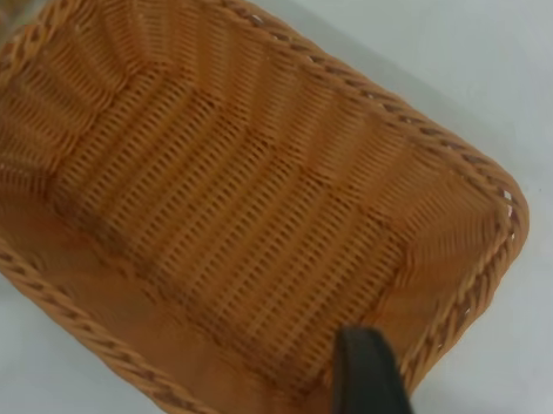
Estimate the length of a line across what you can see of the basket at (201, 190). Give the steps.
Physical span ≈ 28.5 cm
Edge pixels: (9, 41), (432, 365)
Span in the image = √((432 − 9)² + (365 − 41)²) = 533 px
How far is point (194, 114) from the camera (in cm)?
48.0
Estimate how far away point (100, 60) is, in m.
0.462
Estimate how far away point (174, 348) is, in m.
0.392
